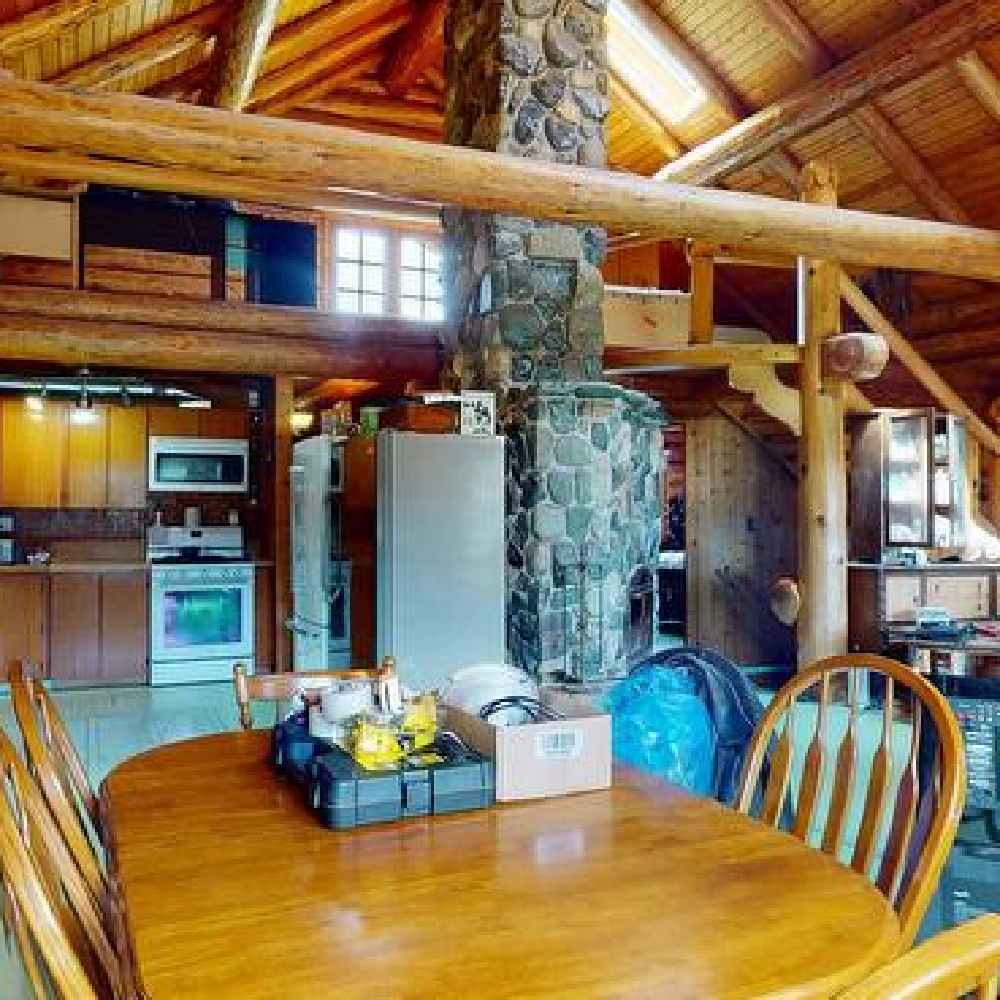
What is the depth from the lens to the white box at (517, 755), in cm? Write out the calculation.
Edges: (445, 726), (611, 733)
Real span across the view ~ 30.6 cm
Span in pixels = sqrt((611 - 445)**2 + (733 - 726)**2) = 166 px
Focal length ~ 880 px
Depth = focal length * real span / span in pixels = 880 * 30.6 / 166 = 162.2 cm
